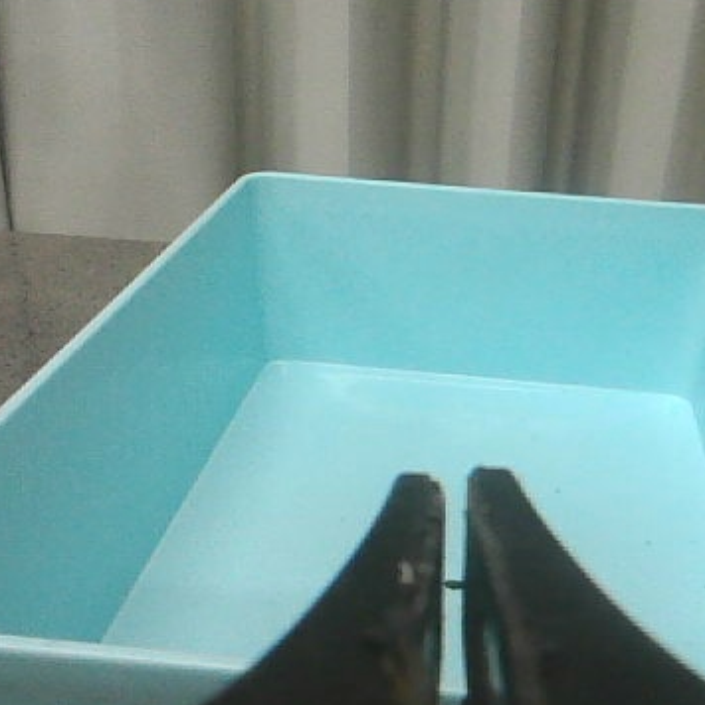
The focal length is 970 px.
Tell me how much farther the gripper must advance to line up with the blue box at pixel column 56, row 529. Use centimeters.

approx. 14.7 centimeters

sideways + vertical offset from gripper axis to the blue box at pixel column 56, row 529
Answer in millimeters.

112 millimeters left, 86 millimeters down

